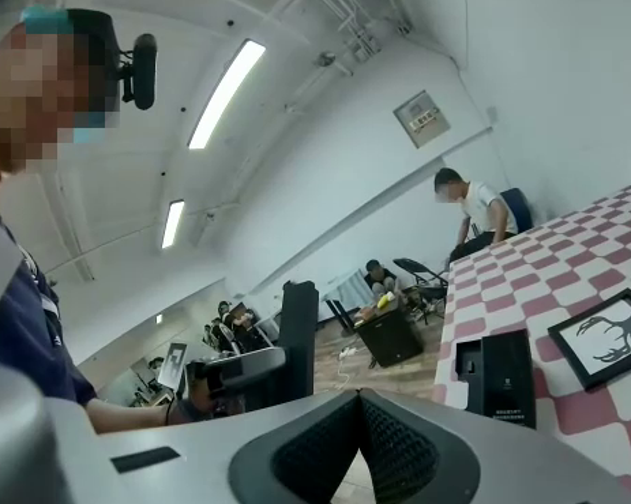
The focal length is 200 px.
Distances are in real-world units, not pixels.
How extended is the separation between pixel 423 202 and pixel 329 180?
1.336 meters

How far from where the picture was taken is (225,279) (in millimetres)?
5652

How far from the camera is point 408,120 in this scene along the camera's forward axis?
210.7cm

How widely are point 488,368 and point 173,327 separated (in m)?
6.035

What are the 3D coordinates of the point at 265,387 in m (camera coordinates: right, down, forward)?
(-0.066, 0.156, 0.213)

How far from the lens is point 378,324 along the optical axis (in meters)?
1.527

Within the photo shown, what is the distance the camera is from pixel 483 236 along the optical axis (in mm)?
1369

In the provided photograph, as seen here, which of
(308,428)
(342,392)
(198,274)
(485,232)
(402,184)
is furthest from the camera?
(198,274)

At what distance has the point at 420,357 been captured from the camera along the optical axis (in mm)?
1383

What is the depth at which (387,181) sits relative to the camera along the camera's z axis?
8.162 feet

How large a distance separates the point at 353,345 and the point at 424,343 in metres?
1.064

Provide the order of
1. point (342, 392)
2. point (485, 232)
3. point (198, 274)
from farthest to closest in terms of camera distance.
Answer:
point (198, 274), point (485, 232), point (342, 392)

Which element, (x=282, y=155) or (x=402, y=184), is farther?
(x=282, y=155)

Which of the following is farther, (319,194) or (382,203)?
(319,194)

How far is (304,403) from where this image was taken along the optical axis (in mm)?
84

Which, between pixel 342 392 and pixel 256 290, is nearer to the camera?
pixel 342 392

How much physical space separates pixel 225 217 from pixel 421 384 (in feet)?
15.684

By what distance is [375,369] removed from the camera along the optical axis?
163.4 cm

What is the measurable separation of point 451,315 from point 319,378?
6.930 ft

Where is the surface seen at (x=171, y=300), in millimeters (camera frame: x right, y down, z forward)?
(-3160, 916, 4102)

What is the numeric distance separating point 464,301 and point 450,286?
16.4cm

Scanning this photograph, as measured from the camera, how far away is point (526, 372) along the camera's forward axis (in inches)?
5.65

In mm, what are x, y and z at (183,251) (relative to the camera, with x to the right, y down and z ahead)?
(-3116, -99, 4681)
